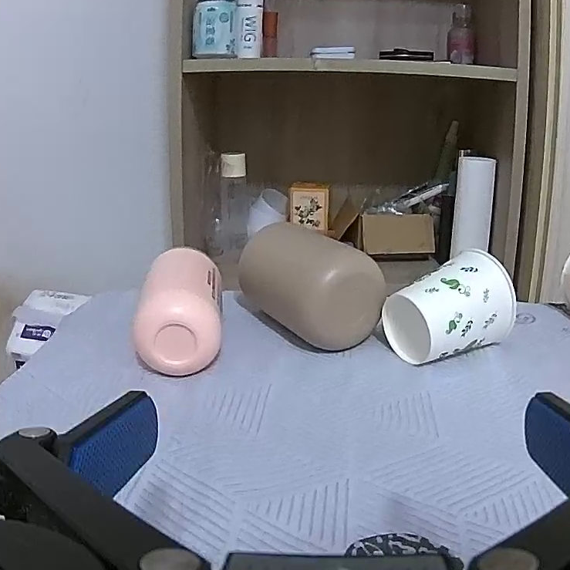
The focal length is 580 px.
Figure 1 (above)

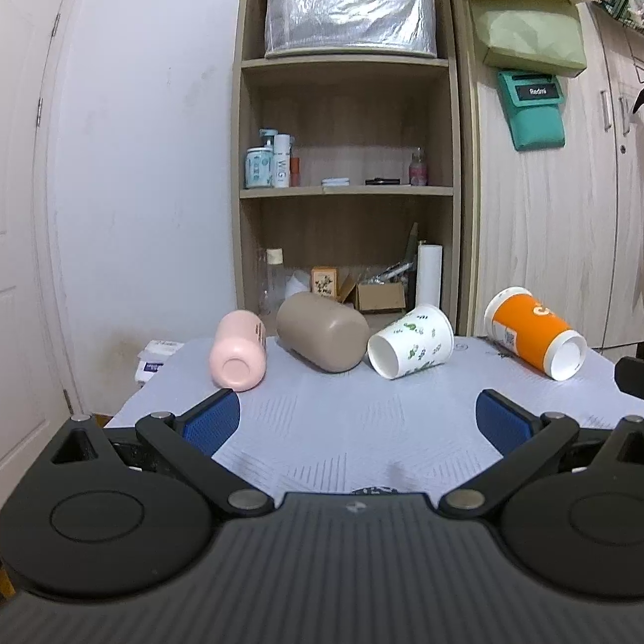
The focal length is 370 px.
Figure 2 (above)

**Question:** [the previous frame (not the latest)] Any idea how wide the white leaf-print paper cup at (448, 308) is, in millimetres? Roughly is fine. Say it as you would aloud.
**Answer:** sixty-two millimetres

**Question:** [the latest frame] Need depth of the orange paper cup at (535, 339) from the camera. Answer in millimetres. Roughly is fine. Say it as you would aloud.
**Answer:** three hundred ninety-two millimetres

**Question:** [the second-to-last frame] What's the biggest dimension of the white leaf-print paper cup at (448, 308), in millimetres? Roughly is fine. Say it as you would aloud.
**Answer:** ninety-nine millimetres

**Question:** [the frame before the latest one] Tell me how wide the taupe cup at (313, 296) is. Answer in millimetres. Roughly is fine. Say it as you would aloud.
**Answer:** seventy-one millimetres

